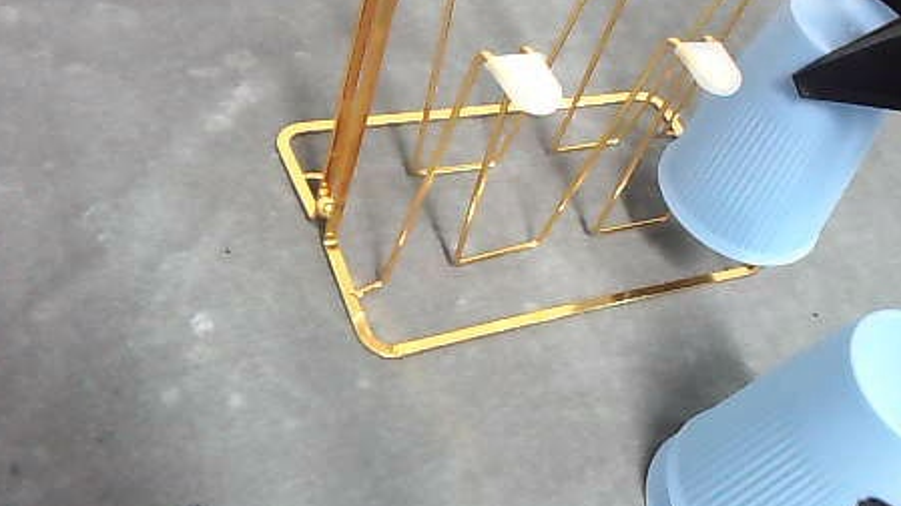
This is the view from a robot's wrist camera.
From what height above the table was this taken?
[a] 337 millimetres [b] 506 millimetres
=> a
